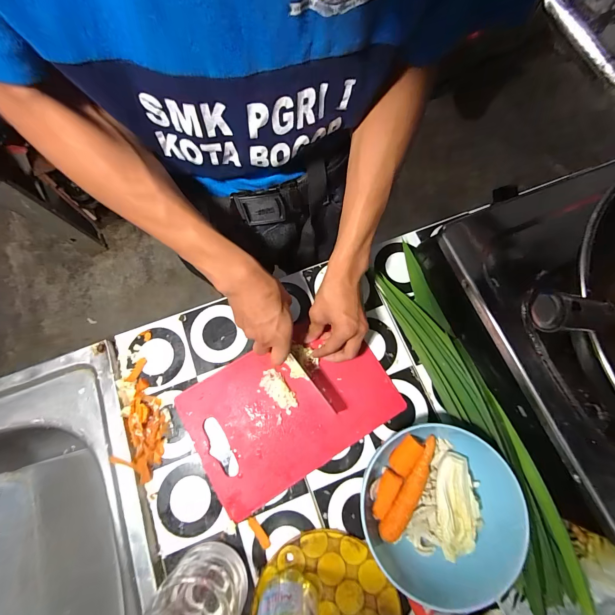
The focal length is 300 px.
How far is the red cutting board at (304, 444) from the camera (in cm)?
41.9
